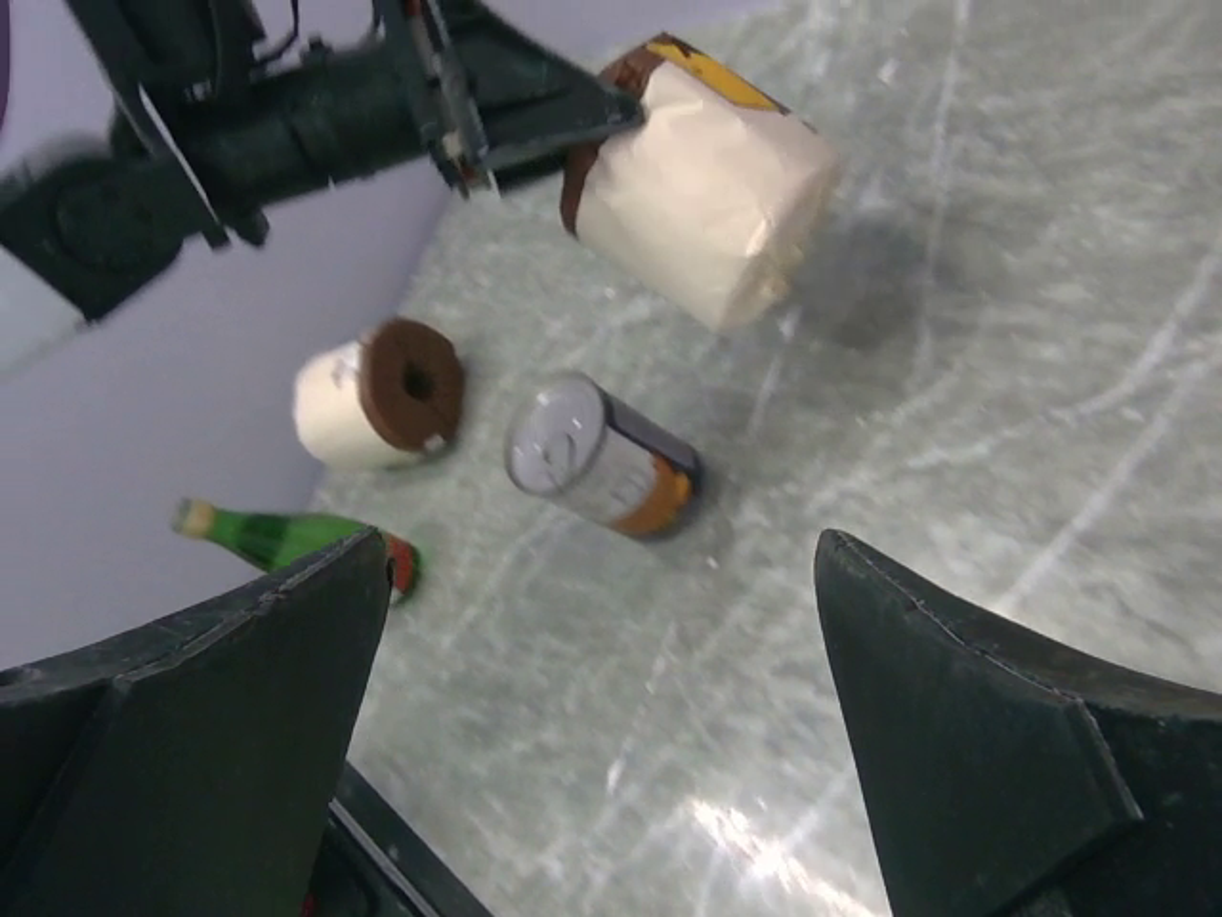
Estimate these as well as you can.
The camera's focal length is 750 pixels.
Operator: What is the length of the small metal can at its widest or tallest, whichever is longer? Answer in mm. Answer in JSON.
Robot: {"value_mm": 119}
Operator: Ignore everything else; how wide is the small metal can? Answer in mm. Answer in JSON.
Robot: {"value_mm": 66}
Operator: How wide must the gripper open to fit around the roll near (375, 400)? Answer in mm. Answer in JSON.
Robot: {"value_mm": 155}
